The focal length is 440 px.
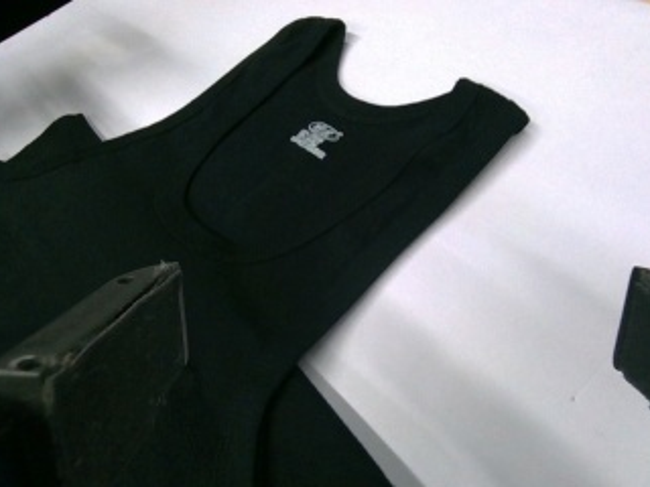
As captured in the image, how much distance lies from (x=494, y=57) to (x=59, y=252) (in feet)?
0.975

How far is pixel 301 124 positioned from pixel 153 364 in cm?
22.7

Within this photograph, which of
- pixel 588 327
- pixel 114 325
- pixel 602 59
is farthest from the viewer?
pixel 602 59

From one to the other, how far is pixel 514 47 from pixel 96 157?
0.965ft

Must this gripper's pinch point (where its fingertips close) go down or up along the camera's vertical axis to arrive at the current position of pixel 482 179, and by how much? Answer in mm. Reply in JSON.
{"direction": "up", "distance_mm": 40}

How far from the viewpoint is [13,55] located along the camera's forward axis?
46.0 centimetres

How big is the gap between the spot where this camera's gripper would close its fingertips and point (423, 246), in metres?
0.107

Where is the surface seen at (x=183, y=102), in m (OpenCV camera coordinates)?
(-0.104, -0.105, 0.337)

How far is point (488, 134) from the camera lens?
23.6 centimetres

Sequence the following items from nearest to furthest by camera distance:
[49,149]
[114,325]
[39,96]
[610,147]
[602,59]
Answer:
[114,325]
[610,147]
[602,59]
[49,149]
[39,96]

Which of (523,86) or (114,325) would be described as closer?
(114,325)

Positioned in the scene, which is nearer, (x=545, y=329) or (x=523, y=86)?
(x=545, y=329)

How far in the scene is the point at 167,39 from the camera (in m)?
0.396

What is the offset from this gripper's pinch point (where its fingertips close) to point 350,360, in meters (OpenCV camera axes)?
(-0.005, 0.045, 0.082)

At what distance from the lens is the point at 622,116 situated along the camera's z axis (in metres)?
0.223

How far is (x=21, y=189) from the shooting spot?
32.7 centimetres

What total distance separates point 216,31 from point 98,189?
0.177m

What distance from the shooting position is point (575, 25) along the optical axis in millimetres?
270

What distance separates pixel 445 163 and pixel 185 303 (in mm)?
154

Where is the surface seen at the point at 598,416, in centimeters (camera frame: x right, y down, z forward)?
(10.1, 6.4, 15.5)

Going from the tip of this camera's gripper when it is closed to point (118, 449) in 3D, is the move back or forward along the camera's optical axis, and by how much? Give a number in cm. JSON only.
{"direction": "back", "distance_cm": 4.3}

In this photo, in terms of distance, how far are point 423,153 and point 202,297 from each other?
0.462 ft

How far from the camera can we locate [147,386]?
7.6cm

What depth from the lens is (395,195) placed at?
0.231 m

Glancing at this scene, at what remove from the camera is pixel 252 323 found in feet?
0.698

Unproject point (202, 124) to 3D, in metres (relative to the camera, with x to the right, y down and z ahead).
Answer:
(-0.084, -0.082, 0.311)
